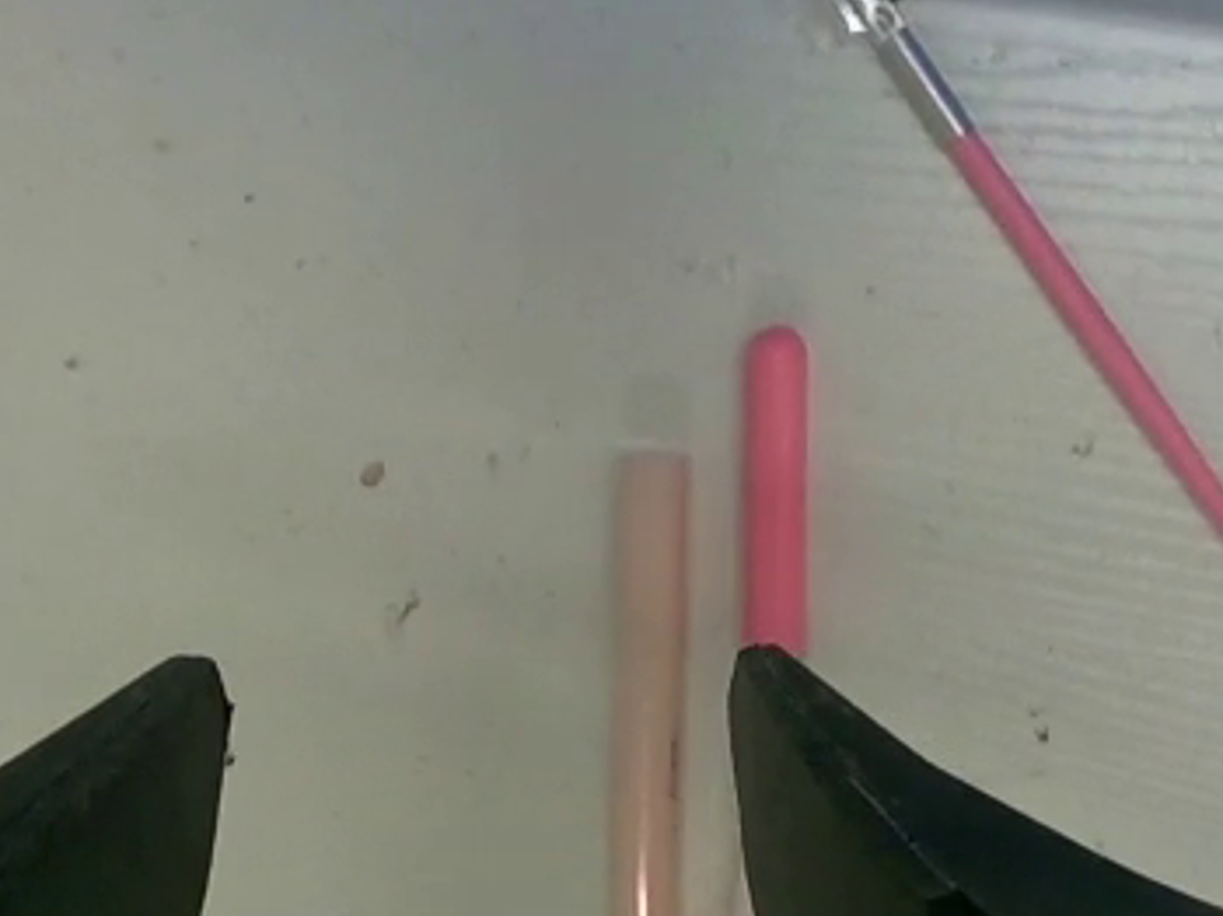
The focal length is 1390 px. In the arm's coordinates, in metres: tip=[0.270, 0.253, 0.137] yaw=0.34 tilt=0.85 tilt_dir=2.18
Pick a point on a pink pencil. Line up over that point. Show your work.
Pink pencil: pixel (770, 568)
Where the gripper would land: (673, 568)
Error right in the image ≈ 0.018 m
Error up in the image ≈ 0.001 m
Image right, in the arm's axes = (cos(yaw), sin(yaw)) = (cos(0.34), sin(0.34)) = (0.943, 0.333)
Image up, in the arm's axes = (-sin(yaw), cos(yaw)) = (-0.333, 0.943)
Move = error right × image right + error up × image up = 0.018 × (0.943, 0.333) + 0.001 × (-0.333, 0.943) = (0.017, 0.007) m
Goal = tip + move = (0.270, 0.253) + (0.017, 0.007) = (0.287, 0.260) m
Length of the move = √(0.017² + 0.007²) = 0.018 m
Lined up to begin with (within 0.02 m)? 0.018 < 0.02, so yes
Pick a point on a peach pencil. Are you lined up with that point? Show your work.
Peach pencil: pixel (648, 784)
Where the gripper would land: (673, 568)
Error right in the image ≈ -0.004 m
Error up in the image ≈ -0.040 m
Image right, in the arm's axes = (cos(yaw), sin(yaw)) = (cos(0.34), sin(0.34)) = (0.943, 0.333)
Image up, in the arm's axes = (-sin(yaw), cos(yaw)) = (-0.333, 0.943)
Move = error right × image right + error up × image up = -0.004 × (0.943, 0.333) + (-0.040) × (-0.333, 0.943) = (0.010, -0.039) m
Goal = tip + move = (0.270, 0.253) + (0.010, -0.039) = (0.280, 0.214) m
Length of the move = √(0.010² + (-0.039)²) = 0.040 m
Lined up (within 0.02 m)? 0.040 ≥ 0.02, so no
